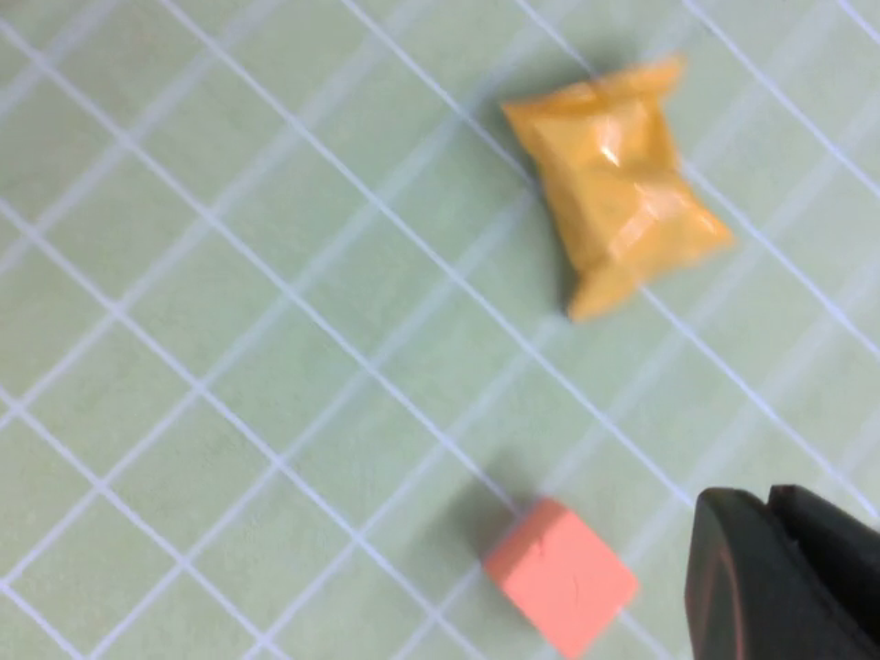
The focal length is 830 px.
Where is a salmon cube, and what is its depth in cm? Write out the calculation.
Pixel: (558, 575)
Edge pixels: (514, 530), (608, 624)
Apparent span = sqrt((608 - 514)^2 + (624 - 530)^2) = 133 px
Physical span: about 4.5 cm
Depth = focal length * physical span / apparent span = 830 * 4.5 / 133 = 28.1 cm
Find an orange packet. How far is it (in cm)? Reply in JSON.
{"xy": [611, 179], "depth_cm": 28.9}
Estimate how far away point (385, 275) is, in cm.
31.0
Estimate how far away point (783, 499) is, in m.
0.11
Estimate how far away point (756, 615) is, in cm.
8.0
